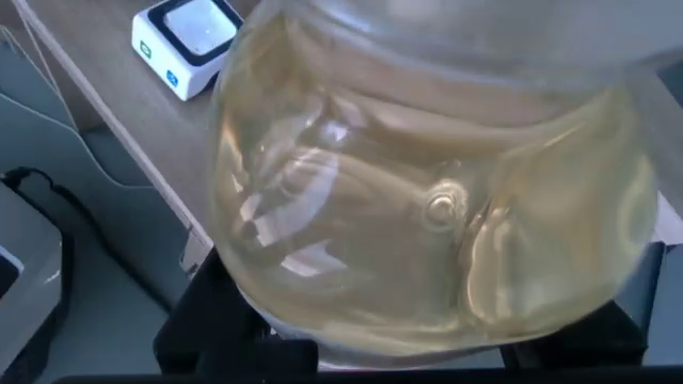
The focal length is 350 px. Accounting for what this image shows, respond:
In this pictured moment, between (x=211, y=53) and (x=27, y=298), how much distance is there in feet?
2.351

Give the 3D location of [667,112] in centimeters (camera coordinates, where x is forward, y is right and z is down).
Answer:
(43.8, 41.9, -9.8)

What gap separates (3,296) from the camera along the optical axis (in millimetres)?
656

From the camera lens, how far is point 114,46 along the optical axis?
439 millimetres

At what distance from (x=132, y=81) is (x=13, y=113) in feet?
2.777

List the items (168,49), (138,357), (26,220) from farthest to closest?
(138,357) → (26,220) → (168,49)

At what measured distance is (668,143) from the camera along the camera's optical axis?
40.7 centimetres

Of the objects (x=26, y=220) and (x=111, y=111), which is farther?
(x=26, y=220)

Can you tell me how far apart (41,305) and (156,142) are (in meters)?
0.659

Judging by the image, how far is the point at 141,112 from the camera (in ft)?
1.401

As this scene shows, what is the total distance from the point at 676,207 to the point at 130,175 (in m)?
1.193

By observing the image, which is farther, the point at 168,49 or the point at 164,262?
the point at 164,262

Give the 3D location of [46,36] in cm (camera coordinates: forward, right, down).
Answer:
(41.5, -35.8, -18.5)

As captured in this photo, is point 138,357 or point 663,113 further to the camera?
point 138,357

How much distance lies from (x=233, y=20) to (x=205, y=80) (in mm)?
85

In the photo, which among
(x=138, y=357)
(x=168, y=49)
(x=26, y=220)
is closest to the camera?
(x=168, y=49)

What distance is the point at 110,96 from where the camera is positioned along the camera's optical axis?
418 millimetres

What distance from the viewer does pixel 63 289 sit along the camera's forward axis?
882 millimetres

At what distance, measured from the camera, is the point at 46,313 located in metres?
0.801

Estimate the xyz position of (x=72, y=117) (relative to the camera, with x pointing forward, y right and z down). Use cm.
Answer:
(96.6, -76.0, -20.1)

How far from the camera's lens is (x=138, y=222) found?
999 millimetres

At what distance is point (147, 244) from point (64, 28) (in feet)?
2.321

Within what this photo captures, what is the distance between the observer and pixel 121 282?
0.946m
